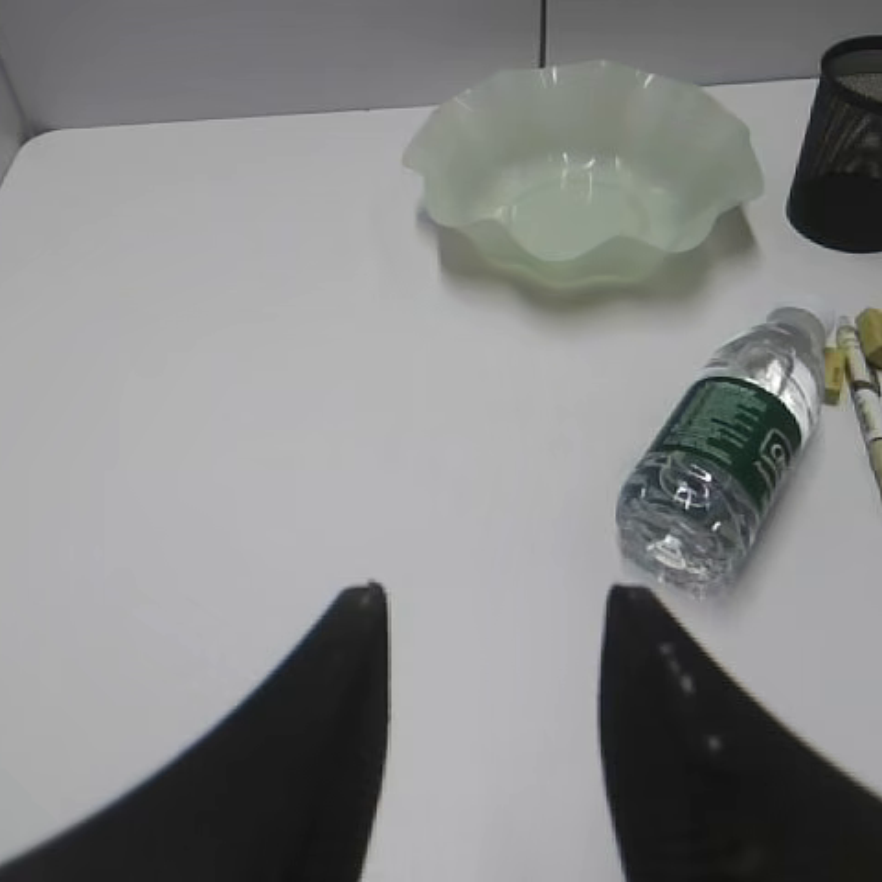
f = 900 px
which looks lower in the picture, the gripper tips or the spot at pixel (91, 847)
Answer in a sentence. The spot at pixel (91, 847) is lower in the picture.
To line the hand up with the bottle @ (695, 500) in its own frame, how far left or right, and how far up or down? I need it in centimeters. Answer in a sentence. Move the gripper 8.7cm to the right and 9.3cm down.
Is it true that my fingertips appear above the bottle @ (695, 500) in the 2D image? No.
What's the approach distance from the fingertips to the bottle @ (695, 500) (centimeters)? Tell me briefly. Approximately 23.4cm.
